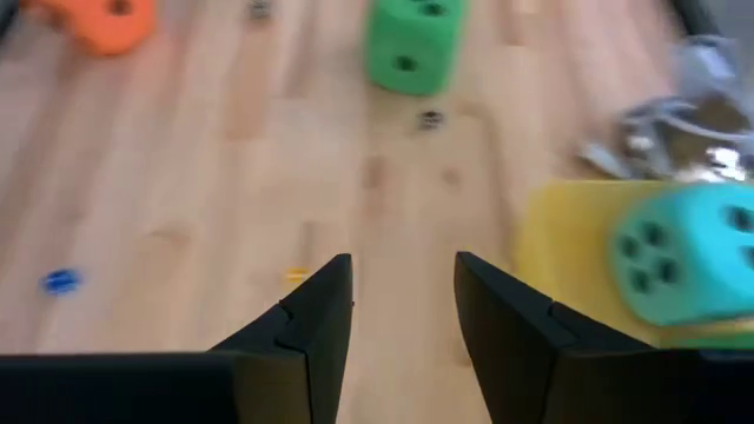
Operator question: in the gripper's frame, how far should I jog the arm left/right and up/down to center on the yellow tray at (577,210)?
right by 140 mm; down by 44 mm

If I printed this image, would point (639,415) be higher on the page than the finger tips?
no

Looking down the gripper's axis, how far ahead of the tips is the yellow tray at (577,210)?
173 mm

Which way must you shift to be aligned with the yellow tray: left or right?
right

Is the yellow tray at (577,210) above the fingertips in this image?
yes

